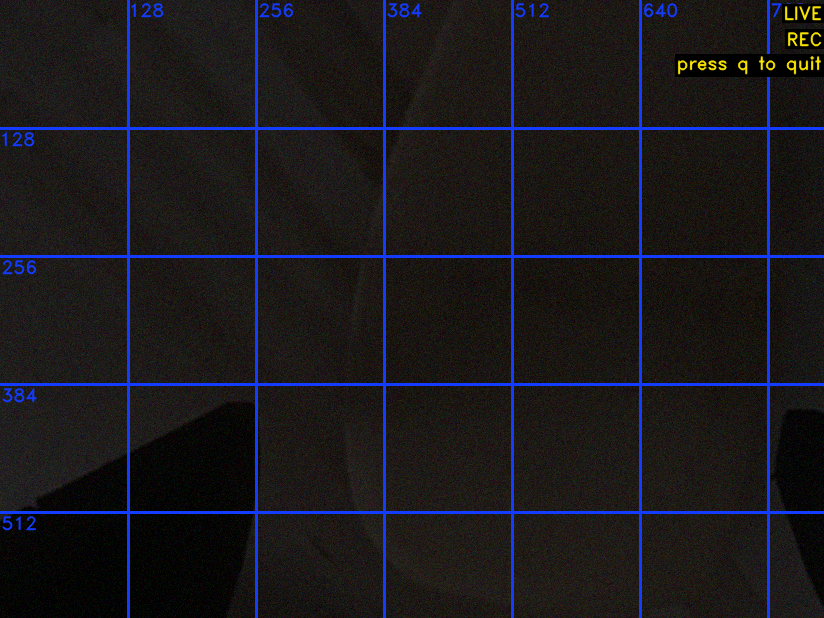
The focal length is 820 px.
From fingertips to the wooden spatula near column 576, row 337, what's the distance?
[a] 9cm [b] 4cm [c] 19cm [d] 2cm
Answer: [d]
